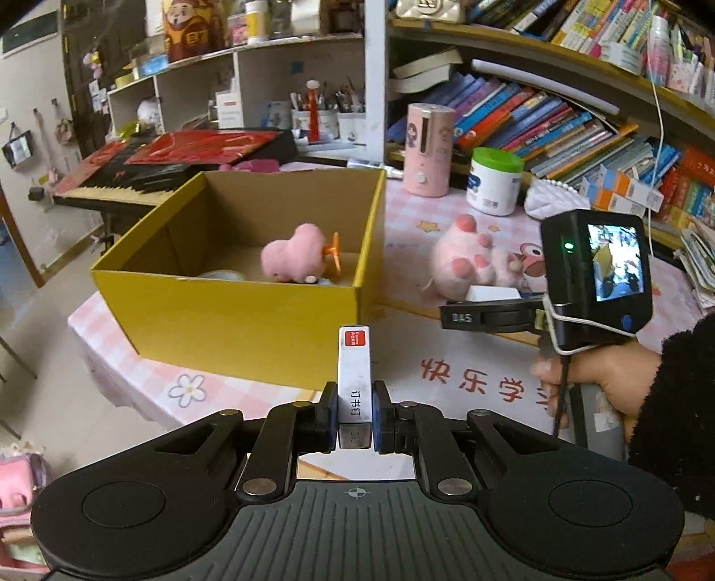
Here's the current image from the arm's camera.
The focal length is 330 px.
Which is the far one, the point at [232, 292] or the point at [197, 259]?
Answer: point at [197, 259]
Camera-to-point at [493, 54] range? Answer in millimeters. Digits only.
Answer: 487
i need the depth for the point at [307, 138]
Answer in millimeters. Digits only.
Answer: 785
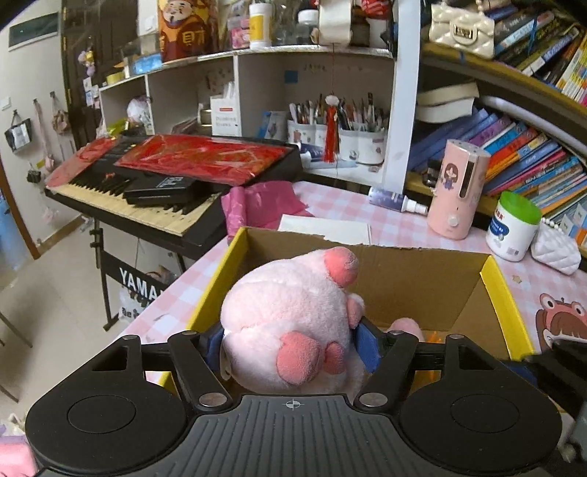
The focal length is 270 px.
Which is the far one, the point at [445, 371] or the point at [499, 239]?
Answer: point at [499, 239]
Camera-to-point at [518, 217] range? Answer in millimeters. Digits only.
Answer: 339
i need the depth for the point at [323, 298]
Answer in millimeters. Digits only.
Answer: 119
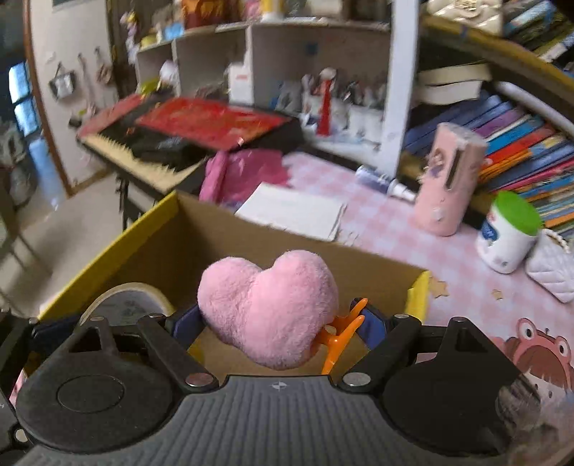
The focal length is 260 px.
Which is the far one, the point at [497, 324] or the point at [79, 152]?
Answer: point at [79, 152]
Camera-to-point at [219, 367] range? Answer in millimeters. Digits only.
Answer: 234
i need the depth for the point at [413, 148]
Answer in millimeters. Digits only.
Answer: 469
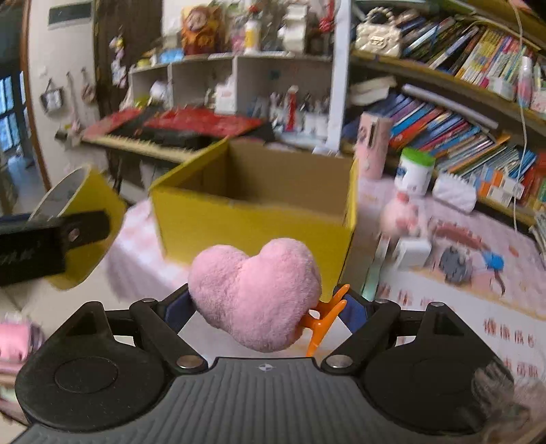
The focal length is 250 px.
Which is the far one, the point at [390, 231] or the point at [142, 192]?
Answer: point at [142, 192]
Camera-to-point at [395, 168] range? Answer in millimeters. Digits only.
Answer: 645
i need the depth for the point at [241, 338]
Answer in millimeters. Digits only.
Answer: 104
